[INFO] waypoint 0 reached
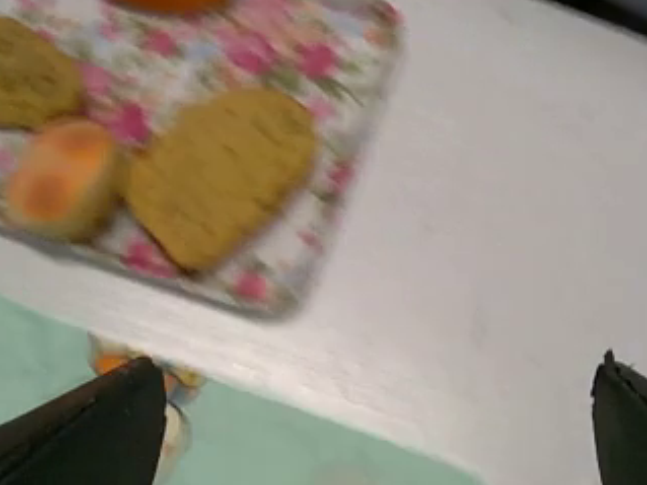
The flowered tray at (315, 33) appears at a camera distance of 0.500m.
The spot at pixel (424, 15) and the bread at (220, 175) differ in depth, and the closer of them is the bread at (220, 175).
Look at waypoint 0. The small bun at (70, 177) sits 0.413m from the camera.
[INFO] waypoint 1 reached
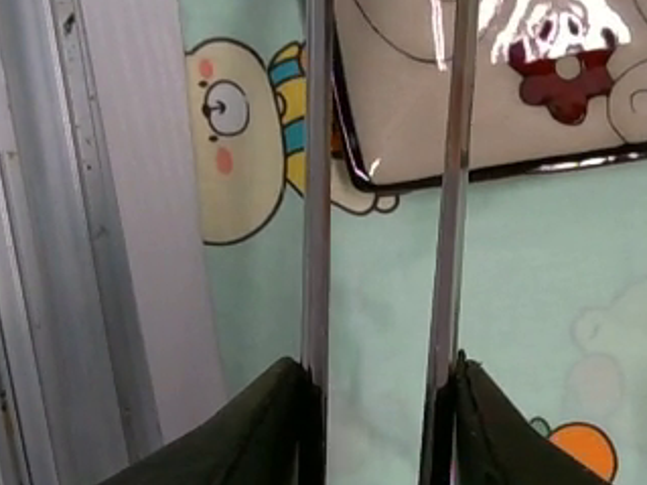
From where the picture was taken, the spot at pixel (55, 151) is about 0.300m away.
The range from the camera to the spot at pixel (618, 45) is 0.268m.
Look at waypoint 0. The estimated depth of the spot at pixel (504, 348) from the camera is 0.441m.
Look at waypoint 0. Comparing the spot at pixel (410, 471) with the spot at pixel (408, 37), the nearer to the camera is the spot at pixel (410, 471).
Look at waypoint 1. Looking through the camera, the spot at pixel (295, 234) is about 0.296m away.
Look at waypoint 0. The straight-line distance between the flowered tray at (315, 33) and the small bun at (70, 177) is 0.177m.
